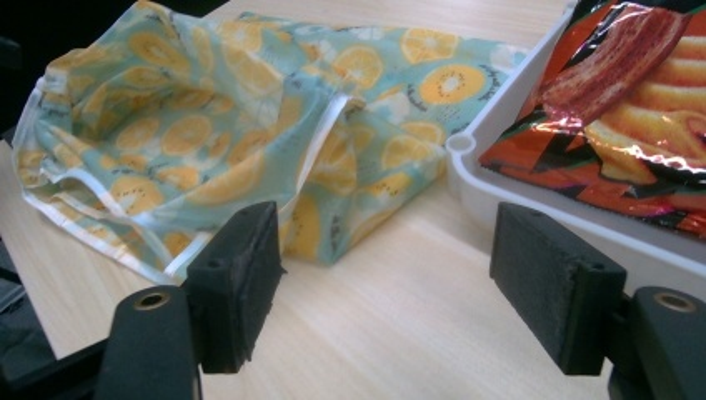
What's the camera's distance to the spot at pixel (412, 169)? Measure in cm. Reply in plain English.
The spot at pixel (412, 169) has a depth from the camera of 21.3 cm.
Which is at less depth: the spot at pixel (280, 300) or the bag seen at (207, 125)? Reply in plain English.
Comparing the spot at pixel (280, 300) and the bag seen at (207, 125), the smaller distance from the camera belongs to the spot at pixel (280, 300).
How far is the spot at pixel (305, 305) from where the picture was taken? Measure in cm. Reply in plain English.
Relative to the camera, the spot at pixel (305, 305) sits at a depth of 20.3 cm.
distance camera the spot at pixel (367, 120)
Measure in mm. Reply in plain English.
The spot at pixel (367, 120) has a depth from the camera of 220 mm.
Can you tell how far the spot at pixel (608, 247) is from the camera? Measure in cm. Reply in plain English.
Measured from the camera, the spot at pixel (608, 247) is 15.1 cm away.
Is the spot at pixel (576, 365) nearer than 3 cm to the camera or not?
no
